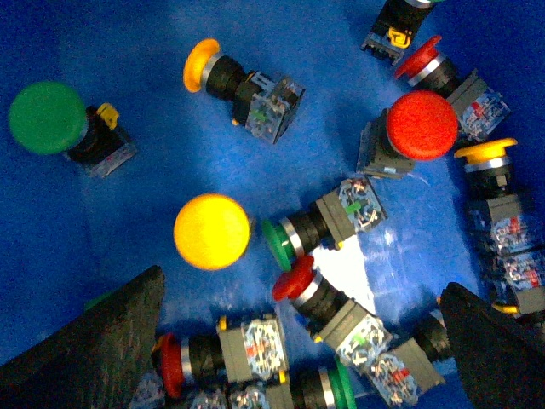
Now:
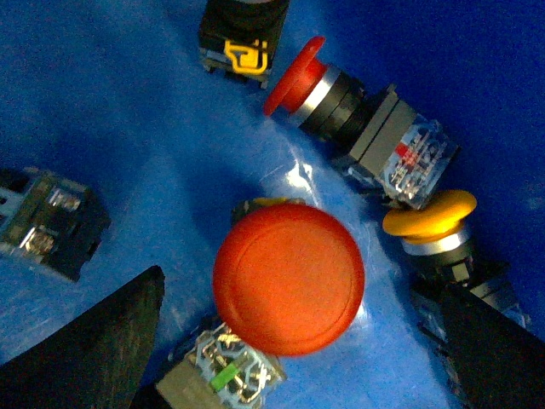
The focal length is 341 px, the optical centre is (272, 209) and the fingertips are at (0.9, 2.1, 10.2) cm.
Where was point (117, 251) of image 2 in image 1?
[293, 138]
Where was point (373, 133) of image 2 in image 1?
[459, 93]
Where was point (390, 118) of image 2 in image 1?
[471, 87]
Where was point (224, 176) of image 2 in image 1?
[359, 109]
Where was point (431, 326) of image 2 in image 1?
[476, 223]
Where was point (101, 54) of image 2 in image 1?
[308, 31]
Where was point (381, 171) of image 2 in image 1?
[461, 115]
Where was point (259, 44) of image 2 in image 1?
[407, 32]
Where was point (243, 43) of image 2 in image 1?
[399, 30]
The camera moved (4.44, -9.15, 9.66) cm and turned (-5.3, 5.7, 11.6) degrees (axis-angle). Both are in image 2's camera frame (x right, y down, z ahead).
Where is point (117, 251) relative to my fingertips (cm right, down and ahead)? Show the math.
Same point in image 1: (293, 138)
Lens distortion: small
With the camera's turn undone = (293, 138) rotated by (5.3, -5.7, -11.6) degrees = (241, 105)
Disparity in y = 105 - 251 = -146 px
Pixels from centre = 105 - 209 = -104 px
Depth = (focal length · move down - pixels from centre · move ahead) / disparity = (341 · (-9.15) - (-104) · 9.66) / (-146) = (-3120.15 - (-1004.64)) / (-146) = -2115.51 / (-146) = 14.5 cm
Right of the camera = (x - centre x) · depth / focal length = (117 - 272) · 14.5 / 341 = -6.6 cm
Down from the camera = (y - centre y) · depth / focal length = (251 - 209) · 14.5 / 341 = 1.8 cm
From the fingertips = (right, down, depth) - fingertips = (-6.6, 1.8, 14.5) - (0.9, 2.1, 10.2) = (-7.5, -0.3, 4.3) cm
Would the fingertips close on that exact spot? no
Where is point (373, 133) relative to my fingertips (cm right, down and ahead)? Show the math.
Same point in image 1: (459, 93)
Lens distortion: small
With the camera's turn undone = (459, 93) rotated by (5.3, -5.7, -11.6) degrees = (394, 31)
Disparity in y = 31 - 133 = -102 px
Pixels from centre = 31 - 209 = -178 px
Depth = (focal length · move down - pixels from centre · move ahead) / disparity = (341 · (-9.15) - (-178) · 9.66) / (-102) = (-3120.15 - (-1719.48)) / (-102) = -1400.67 / (-102) = 13.7 cm
Right of the camera = (x - centre x) · depth / focal length = (373 - 272) · 13.7 / 341 = 4.1 cm
Down from the camera = (y - centre y) · depth / focal length = (133 - 209) · 13.7 / 341 = -3.1 cm
From the fingertips = (right, down, depth) - fingertips = (4.1, -3.1, 13.7) - (0.9, 2.1, 10.2) = (3.2, -5.2, 3.5) cm
Would the fingertips close on that exact spot? no
